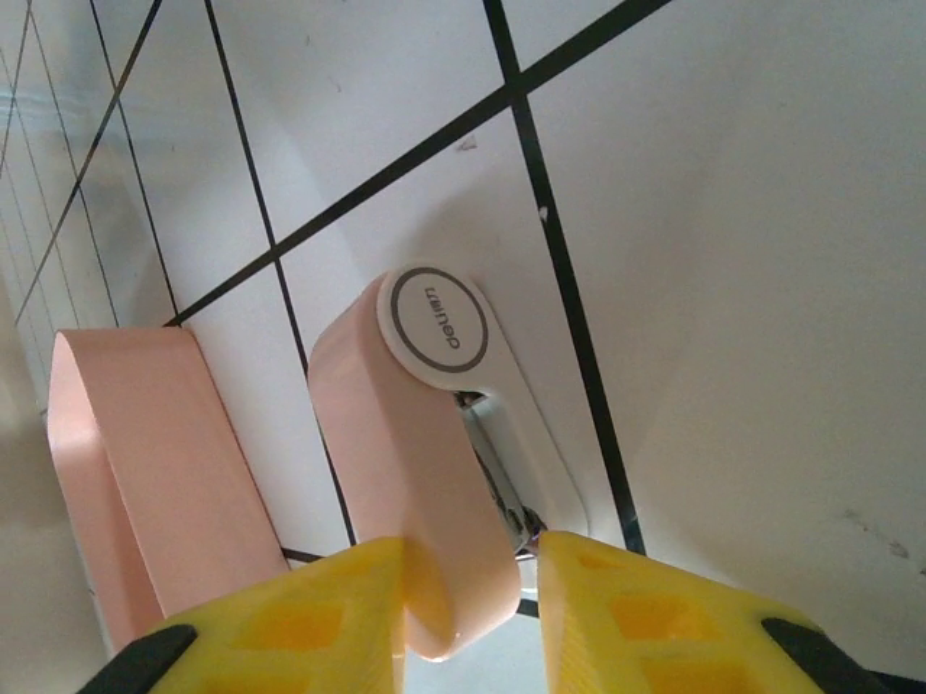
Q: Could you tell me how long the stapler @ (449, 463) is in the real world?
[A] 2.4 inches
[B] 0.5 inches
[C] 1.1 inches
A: [A] 2.4 inches
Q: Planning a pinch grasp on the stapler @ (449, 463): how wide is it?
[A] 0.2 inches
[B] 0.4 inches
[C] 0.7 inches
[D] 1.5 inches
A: [D] 1.5 inches
